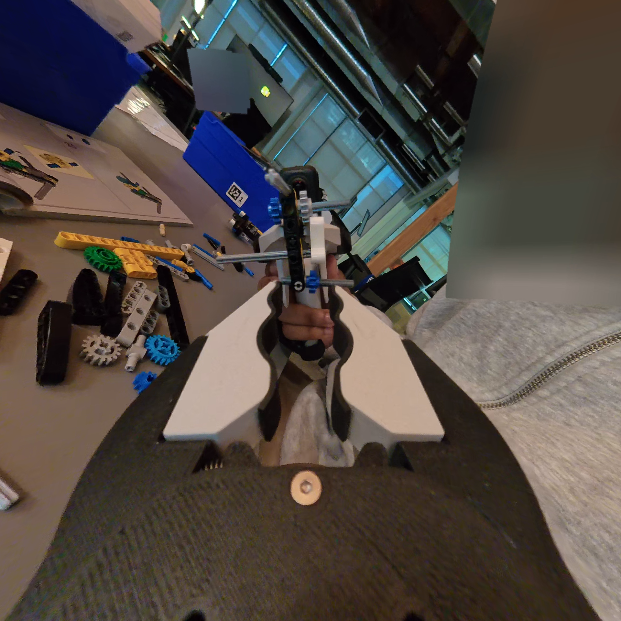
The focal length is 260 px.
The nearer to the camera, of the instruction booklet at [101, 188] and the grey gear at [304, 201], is the grey gear.
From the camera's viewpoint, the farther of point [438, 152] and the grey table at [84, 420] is point [438, 152].
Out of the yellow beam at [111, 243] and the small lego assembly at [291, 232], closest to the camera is the small lego assembly.
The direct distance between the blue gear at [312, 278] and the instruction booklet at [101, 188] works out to 9 inches.
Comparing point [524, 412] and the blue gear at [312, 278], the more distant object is point [524, 412].
